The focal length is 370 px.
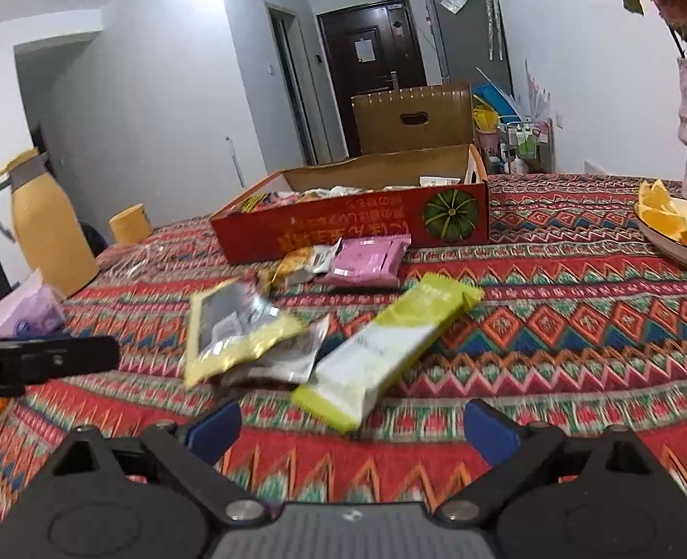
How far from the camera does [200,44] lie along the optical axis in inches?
91.98

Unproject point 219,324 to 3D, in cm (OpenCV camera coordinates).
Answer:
(-9.9, 3.5, 28.0)

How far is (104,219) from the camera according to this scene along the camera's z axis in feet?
11.519

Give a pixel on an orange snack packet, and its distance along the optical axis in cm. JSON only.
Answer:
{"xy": [299, 261], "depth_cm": 38.6}

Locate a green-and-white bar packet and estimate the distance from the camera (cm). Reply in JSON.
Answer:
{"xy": [388, 350], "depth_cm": 23.0}

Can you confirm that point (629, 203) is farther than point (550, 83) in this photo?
No

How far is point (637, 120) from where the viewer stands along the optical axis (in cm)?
71.8

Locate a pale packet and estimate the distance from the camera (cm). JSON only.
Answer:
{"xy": [294, 360], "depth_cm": 24.8}

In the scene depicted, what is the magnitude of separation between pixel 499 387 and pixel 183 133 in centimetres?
326.4

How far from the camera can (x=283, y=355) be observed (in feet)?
0.835

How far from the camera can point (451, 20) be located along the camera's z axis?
226.7cm

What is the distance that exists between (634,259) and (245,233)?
0.440 meters

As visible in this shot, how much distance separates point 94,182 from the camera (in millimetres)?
3268

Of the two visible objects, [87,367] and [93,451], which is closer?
[93,451]

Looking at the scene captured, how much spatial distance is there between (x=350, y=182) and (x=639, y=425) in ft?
1.759

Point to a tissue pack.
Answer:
(33, 310)

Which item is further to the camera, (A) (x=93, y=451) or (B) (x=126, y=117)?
(B) (x=126, y=117)

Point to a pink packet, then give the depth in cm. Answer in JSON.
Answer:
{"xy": [371, 261], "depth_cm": 34.1}

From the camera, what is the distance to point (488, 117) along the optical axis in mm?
2224

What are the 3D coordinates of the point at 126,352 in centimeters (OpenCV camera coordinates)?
(-23.3, 7.3, 33.9)

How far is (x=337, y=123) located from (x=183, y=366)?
186.43 inches

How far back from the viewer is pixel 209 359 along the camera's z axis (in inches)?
9.72

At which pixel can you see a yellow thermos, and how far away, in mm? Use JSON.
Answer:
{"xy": [48, 226], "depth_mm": 529}
